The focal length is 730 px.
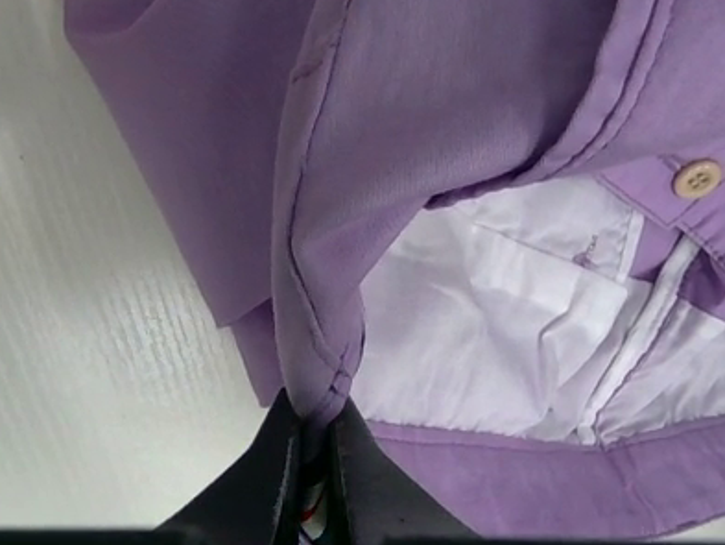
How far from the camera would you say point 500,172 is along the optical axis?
13.6cm

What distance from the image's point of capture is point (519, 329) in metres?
0.250

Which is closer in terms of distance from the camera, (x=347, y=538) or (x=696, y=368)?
(x=347, y=538)

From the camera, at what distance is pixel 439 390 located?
0.244 meters

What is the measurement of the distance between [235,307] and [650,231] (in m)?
0.155

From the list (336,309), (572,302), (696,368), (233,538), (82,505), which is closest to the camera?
(233,538)

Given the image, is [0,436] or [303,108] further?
[0,436]

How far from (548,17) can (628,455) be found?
0.203 meters

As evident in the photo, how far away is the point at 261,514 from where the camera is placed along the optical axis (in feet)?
0.275

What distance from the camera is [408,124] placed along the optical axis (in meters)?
0.129

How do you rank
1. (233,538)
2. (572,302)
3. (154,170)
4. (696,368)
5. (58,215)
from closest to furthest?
(233,538), (154,170), (58,215), (572,302), (696,368)

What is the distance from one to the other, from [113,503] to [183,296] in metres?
0.075

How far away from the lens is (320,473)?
0.120 meters

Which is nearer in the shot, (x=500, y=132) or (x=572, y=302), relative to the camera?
(x=500, y=132)

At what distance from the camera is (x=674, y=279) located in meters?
0.269

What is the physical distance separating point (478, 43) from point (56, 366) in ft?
0.505

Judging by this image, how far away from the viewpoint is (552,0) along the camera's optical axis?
0.136 m

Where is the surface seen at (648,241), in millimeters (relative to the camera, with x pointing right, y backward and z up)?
(101, -261, 11)

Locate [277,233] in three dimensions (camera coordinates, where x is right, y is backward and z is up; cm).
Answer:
(-1.4, -12.2, 0.6)

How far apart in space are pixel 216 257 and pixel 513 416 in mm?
135

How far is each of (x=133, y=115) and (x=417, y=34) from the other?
0.256 ft

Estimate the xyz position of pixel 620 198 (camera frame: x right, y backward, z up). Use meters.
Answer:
(0.086, -0.249, 0.024)

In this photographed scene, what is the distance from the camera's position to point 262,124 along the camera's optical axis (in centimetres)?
16.5
